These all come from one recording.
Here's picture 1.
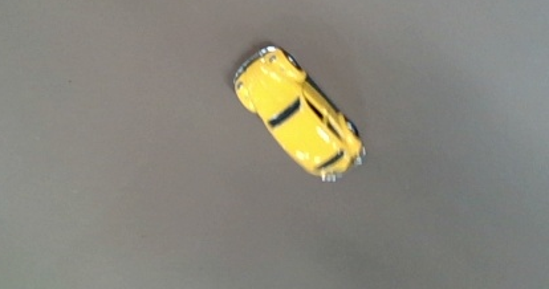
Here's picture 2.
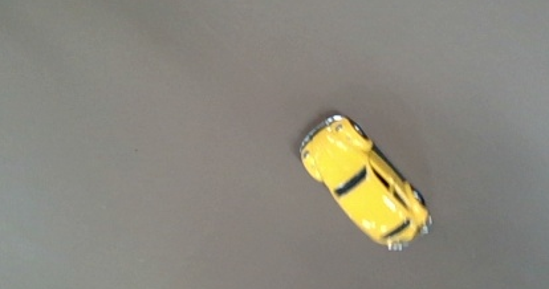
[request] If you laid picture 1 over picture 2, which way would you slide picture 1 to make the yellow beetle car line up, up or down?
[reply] down
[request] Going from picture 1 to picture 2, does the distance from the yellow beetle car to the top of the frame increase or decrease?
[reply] increase
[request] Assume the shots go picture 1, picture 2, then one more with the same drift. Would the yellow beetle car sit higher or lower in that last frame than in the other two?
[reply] lower
